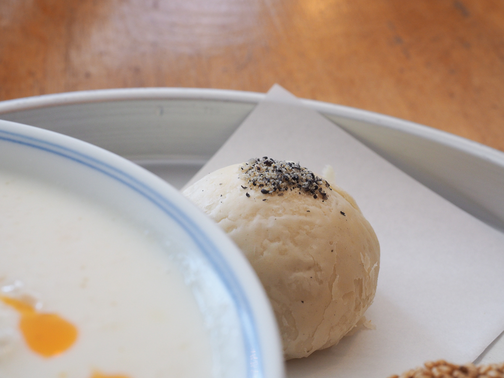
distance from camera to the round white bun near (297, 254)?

7.8 in.

